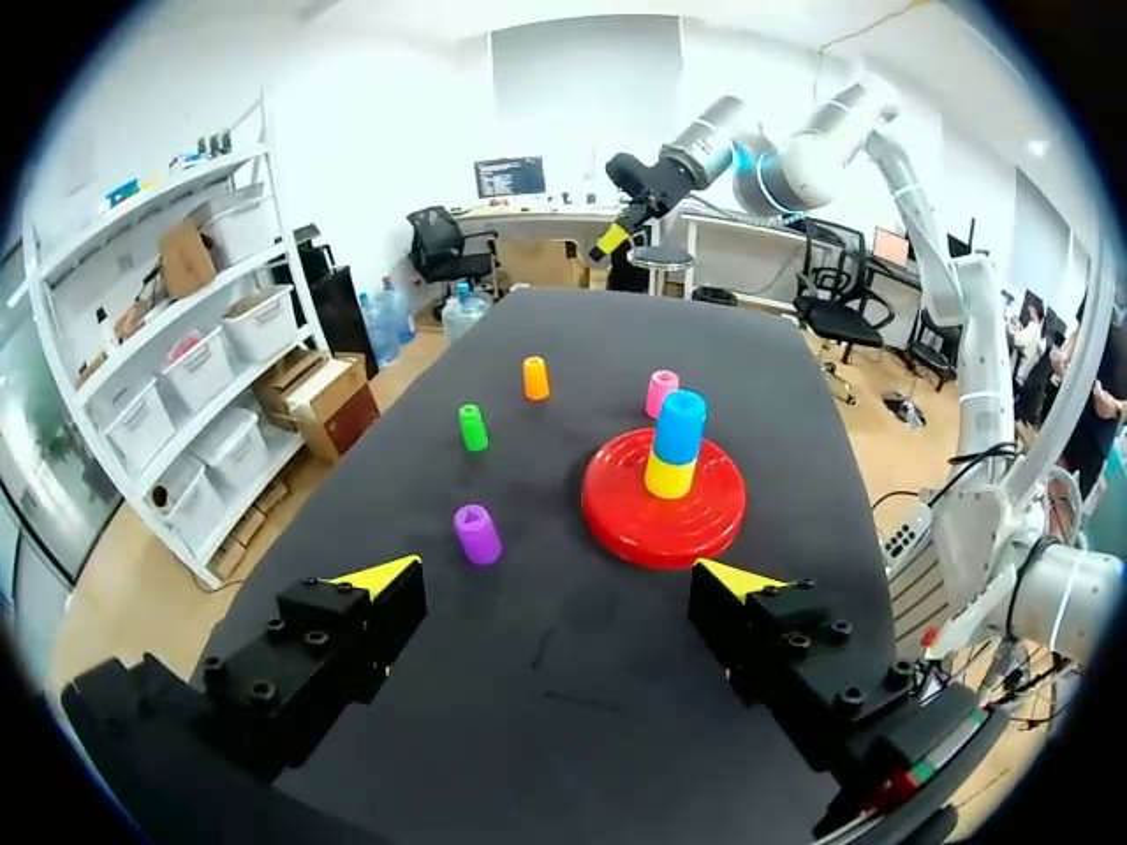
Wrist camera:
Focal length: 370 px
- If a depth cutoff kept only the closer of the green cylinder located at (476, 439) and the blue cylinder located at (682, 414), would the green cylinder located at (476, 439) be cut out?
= yes
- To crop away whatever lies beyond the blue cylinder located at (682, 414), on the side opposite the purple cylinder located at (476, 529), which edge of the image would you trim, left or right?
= right
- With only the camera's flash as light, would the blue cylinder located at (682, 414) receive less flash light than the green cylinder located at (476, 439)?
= no
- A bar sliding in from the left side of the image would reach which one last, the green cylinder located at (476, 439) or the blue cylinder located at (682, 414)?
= the blue cylinder
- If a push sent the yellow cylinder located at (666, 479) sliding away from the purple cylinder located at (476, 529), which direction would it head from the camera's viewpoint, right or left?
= right
